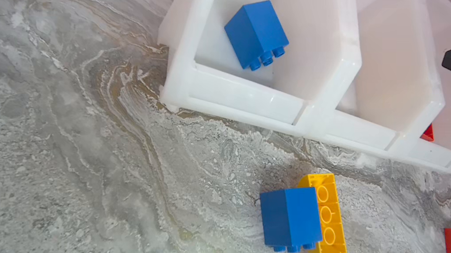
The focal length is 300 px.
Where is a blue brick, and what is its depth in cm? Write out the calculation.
Location: (289, 206)
Endpoints: (262, 224), (319, 217)
Apparent span = √((319 − 262)² + (224 − 217)²) = 57 px
Real span ≈ 4.3 cm
Depth = focal length × real span ÷ apparent span = 300 × 4.3 ÷ 57 = 22.6 cm
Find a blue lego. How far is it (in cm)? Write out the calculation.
Location: (254, 28)
Endpoints: (232, 46), (280, 24)
Apparent span = √((280 − 232)² + (46 − 24)²) = 53 px
Real span ≈ 4.3 cm
Depth = focal length × real span ÷ apparent span = 300 × 4.3 ÷ 53 = 24.3 cm
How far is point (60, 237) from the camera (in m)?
0.17
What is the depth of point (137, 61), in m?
0.21
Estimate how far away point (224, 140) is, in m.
0.24
